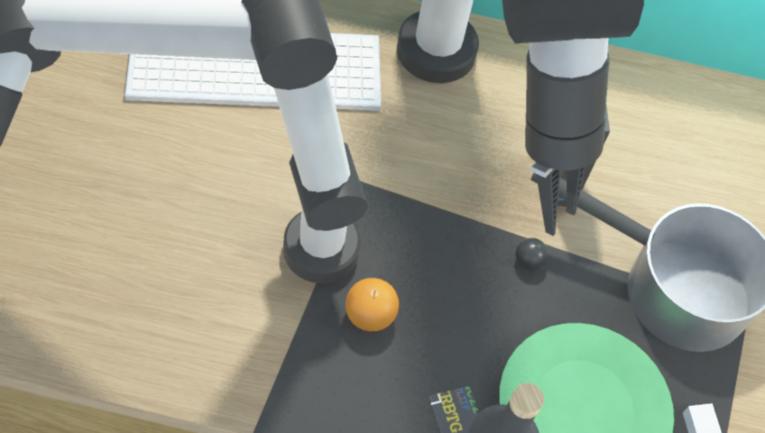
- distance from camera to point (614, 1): 3.1 ft
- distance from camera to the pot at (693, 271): 5.0 ft
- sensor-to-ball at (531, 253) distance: 4.8 ft
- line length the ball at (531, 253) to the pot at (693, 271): 0.8 ft
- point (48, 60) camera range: 4.0 ft
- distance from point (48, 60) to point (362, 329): 1.6 ft
